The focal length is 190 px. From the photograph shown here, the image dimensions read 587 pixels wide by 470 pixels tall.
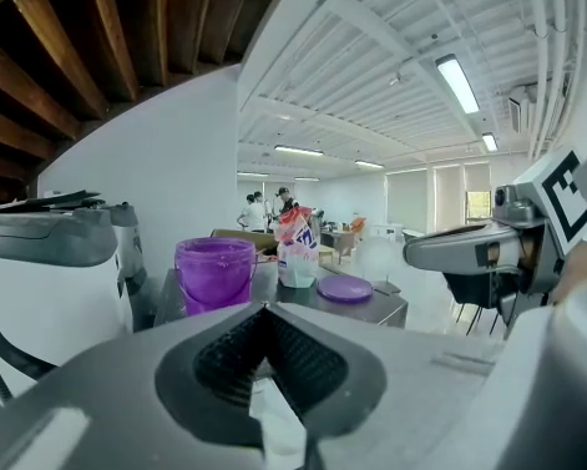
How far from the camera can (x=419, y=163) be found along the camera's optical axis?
4459 mm

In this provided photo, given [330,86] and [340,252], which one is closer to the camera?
[330,86]

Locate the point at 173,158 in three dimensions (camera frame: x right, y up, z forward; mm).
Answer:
(-932, 590, 1211)

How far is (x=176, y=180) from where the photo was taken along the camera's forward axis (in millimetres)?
1262

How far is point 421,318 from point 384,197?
3.658 metres

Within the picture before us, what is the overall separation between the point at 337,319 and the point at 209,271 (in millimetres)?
267

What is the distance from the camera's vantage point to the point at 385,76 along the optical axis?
5.349ft

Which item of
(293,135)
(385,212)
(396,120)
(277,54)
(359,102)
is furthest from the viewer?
(385,212)

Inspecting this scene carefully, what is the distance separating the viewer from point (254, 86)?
155.0 cm

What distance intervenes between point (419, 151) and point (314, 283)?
17.078 feet

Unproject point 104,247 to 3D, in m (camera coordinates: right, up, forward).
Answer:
(-0.457, -0.047, 0.326)

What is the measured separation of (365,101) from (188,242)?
2.912m

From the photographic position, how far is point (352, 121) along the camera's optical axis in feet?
9.569

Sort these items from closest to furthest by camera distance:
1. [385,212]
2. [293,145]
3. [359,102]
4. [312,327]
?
1. [312,327]
2. [359,102]
3. [293,145]
4. [385,212]

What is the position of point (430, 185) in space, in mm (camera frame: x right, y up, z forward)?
(3643, 1192, 4421)

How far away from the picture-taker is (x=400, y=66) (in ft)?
4.011

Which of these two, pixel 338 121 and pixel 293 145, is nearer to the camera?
pixel 338 121

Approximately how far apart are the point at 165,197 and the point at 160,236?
31.7cm

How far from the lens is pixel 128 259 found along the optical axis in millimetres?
812

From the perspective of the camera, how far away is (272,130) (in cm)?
318.1

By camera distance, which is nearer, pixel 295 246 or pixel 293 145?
pixel 295 246

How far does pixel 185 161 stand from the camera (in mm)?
1270

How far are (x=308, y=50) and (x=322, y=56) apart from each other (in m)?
0.167
